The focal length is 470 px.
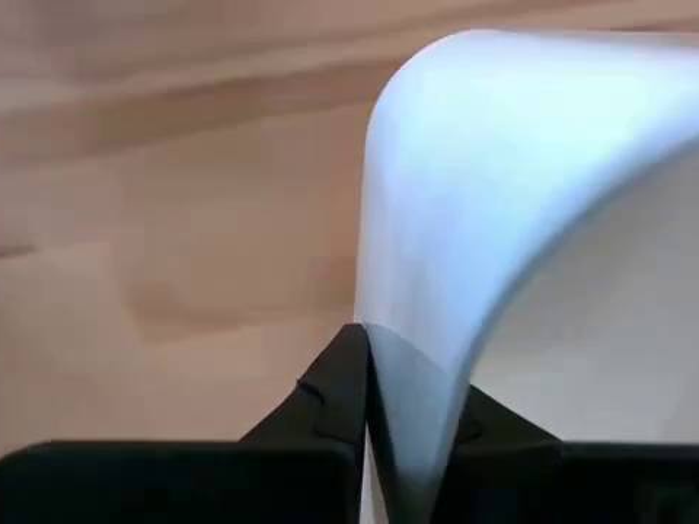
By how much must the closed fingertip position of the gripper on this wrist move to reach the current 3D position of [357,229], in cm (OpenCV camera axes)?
(-0.4, -3.2, 6.3)

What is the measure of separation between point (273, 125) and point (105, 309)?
0.089 m

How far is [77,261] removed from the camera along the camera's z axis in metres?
0.156

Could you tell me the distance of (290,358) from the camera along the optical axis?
0.194m

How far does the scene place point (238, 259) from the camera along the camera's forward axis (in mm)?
169

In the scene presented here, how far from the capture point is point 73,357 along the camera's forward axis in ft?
0.566

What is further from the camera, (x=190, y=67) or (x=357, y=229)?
(x=357, y=229)

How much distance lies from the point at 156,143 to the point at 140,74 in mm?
20

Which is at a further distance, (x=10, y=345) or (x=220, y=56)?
(x=10, y=345)

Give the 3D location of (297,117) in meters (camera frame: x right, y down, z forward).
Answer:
(-0.017, -0.046, 0.150)

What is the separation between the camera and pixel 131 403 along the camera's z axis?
0.616 ft

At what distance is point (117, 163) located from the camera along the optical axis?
0.145 m

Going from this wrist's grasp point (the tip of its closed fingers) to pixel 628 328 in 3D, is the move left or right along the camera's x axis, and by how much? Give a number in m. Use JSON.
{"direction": "right", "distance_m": 0.078}

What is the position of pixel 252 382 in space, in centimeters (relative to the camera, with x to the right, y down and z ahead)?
(-4.1, 5.0, 19.5)

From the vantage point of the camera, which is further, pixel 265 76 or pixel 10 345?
pixel 10 345

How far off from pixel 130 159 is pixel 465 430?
130 millimetres

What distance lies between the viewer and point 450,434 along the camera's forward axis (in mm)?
61

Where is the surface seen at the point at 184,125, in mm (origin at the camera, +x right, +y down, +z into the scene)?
(-51, -42, 144)

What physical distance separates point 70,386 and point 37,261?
5.5 cm

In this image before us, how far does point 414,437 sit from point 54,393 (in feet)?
0.545

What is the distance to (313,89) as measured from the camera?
147 mm

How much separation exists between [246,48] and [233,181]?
41mm

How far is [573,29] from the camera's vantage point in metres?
0.155

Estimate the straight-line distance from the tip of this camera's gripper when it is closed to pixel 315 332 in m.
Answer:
0.083

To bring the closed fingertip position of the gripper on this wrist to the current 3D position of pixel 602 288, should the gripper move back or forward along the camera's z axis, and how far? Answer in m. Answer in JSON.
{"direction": "forward", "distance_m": 0.030}
